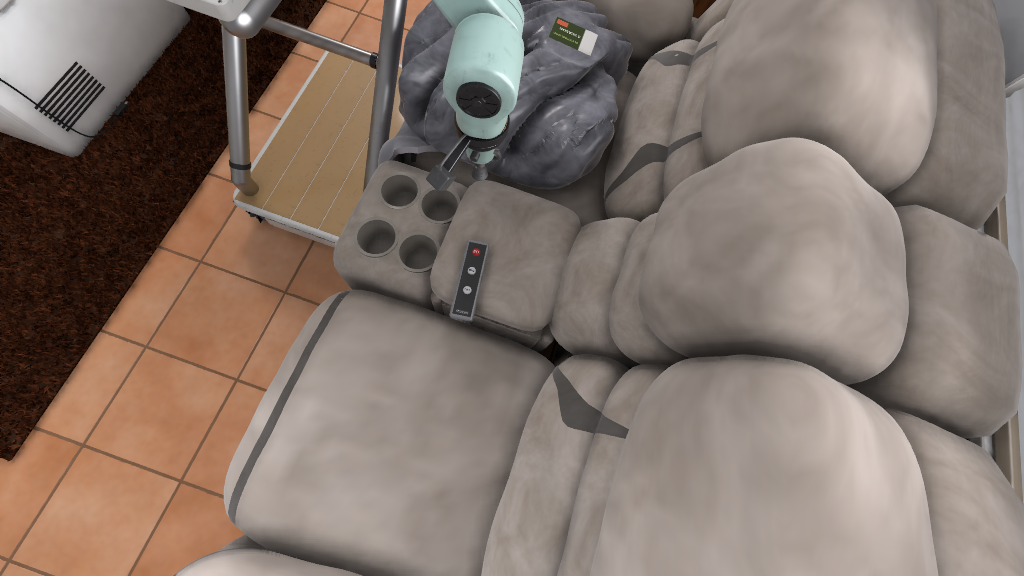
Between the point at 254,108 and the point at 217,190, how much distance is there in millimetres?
365

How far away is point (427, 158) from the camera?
100.2cm

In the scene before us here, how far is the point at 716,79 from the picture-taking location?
0.73 metres

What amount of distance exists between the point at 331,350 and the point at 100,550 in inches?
39.83

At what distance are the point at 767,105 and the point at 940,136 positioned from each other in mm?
255

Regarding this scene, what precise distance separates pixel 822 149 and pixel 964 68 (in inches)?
15.34

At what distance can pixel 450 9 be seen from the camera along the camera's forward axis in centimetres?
43.2

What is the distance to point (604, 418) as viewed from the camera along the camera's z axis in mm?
677

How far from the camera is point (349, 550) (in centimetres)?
74.2

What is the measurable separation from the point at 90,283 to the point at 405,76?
4.310 ft

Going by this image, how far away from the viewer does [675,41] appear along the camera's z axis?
42.92 inches

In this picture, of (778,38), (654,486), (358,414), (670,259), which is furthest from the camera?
(358,414)

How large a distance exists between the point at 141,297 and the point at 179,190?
0.39m

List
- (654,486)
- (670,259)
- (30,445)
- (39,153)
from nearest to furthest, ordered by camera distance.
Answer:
(654,486)
(670,259)
(30,445)
(39,153)

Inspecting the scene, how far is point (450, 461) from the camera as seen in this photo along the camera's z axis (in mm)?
797

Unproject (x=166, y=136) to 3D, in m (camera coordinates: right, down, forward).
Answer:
(-1.248, -0.547, 1.494)

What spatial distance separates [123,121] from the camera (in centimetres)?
150.4

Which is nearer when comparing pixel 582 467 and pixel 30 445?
pixel 582 467

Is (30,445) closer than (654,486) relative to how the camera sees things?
No

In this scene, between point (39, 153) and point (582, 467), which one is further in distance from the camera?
point (39, 153)

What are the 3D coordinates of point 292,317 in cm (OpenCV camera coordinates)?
(-72.5, 9.7, 136.7)

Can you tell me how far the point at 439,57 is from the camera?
2.746 feet

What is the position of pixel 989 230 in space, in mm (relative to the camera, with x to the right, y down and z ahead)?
(776, -93, 673)
